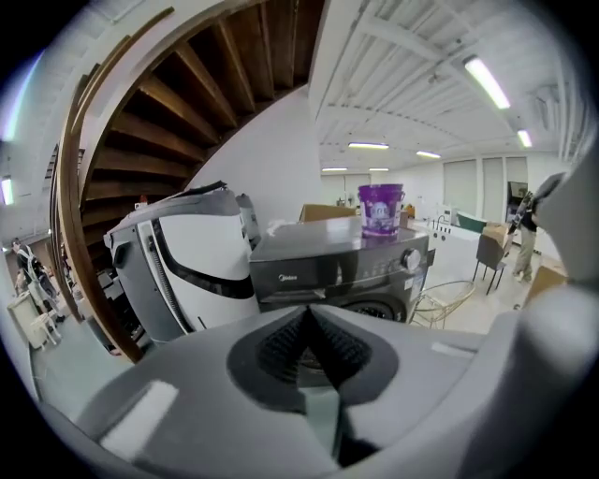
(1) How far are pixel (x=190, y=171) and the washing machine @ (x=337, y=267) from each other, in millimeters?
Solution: 1959 millimeters
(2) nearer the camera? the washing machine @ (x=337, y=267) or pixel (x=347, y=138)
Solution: The washing machine @ (x=337, y=267)
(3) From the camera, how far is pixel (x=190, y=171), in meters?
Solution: 1.342 meters
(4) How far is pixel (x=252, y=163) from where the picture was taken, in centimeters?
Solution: 145.6 centimeters
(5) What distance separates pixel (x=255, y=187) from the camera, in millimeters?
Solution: 1541 millimeters
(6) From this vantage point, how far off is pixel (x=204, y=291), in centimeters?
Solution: 46.9 centimeters
